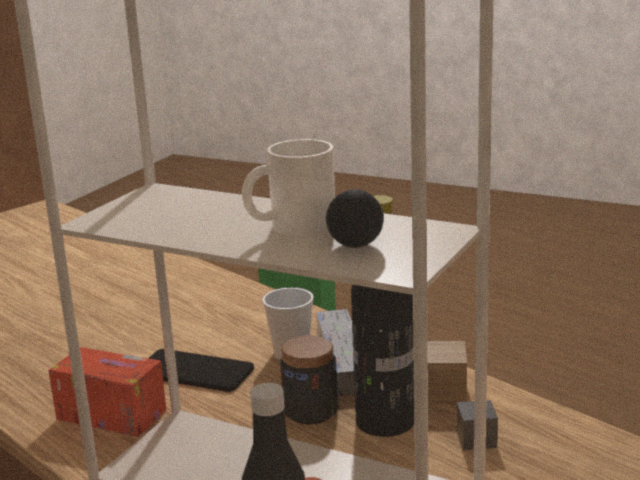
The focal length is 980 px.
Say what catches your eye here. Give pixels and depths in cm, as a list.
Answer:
- phone [206, 370]: 139.7 cm
- cube [467, 425]: 118.4 cm

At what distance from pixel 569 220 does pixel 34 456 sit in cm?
335.8

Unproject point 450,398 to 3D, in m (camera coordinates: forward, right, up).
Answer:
(1.293, 0.171, -0.208)

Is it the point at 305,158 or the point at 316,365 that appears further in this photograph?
the point at 316,365

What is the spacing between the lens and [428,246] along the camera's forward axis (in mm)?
957

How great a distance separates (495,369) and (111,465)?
204.0cm

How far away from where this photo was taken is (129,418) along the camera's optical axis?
1251 millimetres

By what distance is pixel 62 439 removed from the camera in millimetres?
1260

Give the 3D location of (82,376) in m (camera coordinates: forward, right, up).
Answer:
(1.116, -0.269, -0.155)

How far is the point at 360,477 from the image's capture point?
1.143 m

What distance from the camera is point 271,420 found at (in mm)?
887

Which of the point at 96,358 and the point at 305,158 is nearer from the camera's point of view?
the point at 305,158

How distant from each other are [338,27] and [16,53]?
2876mm

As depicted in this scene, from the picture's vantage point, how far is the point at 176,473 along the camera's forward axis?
1167 millimetres

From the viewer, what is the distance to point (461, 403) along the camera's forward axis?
1217 millimetres

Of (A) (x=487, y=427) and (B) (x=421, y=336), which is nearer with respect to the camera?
(B) (x=421, y=336)

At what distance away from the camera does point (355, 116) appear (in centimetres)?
488.5

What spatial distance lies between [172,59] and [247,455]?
4.324m
